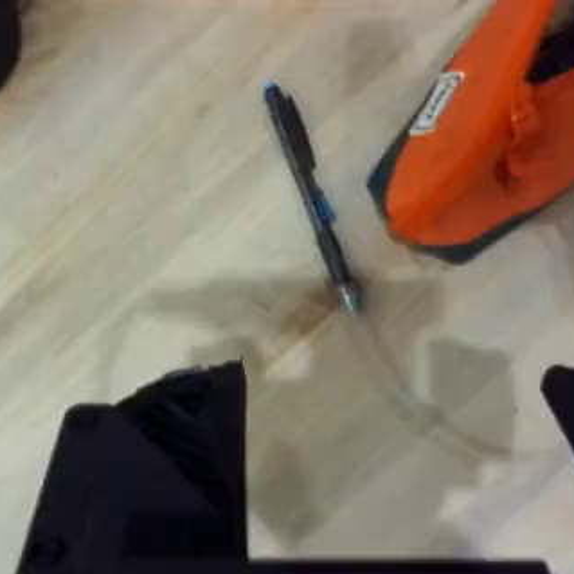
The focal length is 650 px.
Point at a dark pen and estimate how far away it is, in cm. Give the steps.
Position in the image: (281, 107)
Edge pixels: (274, 83), (356, 314)
Apparent span = √((356 − 274)² + (314 − 83)²) = 245 px
Real span ≈ 14.7 cm
Distance from the camera = focal length × real span / apparent span = 650 × 14.7 / 245 = 39.0 cm
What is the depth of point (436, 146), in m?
0.34
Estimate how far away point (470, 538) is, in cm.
38.6
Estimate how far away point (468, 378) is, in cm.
38.9
